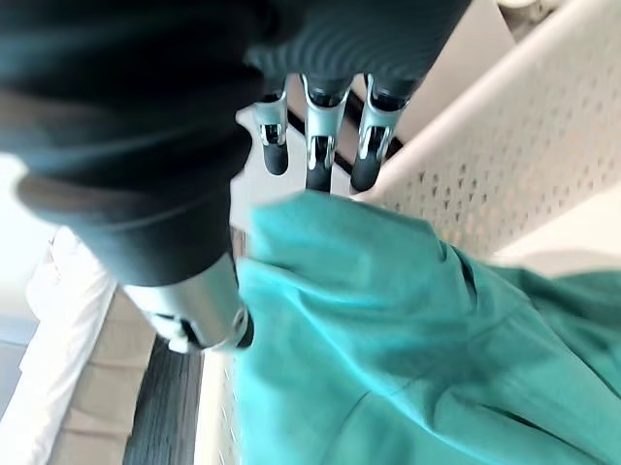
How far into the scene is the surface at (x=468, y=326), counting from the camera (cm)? 16.6
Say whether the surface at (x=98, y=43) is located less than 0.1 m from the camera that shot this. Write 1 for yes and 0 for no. 1
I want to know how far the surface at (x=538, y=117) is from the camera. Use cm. 21.6
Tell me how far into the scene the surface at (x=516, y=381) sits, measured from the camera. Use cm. 15.4
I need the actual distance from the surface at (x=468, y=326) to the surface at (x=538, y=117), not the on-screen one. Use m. 0.170
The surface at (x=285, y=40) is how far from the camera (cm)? 6.1
